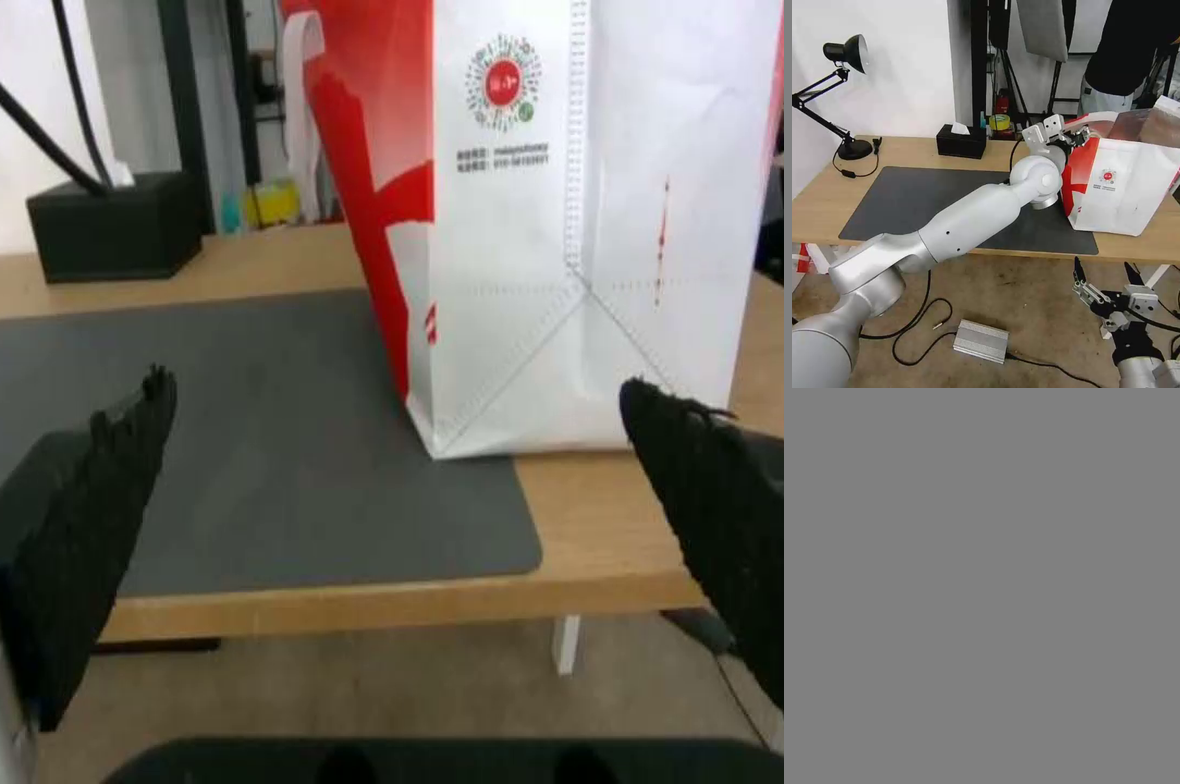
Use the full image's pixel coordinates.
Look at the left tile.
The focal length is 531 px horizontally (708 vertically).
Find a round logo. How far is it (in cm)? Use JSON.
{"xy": [504, 80], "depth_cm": 32.5}
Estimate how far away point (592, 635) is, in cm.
127.2
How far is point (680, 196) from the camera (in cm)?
33.2
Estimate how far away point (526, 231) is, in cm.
34.5
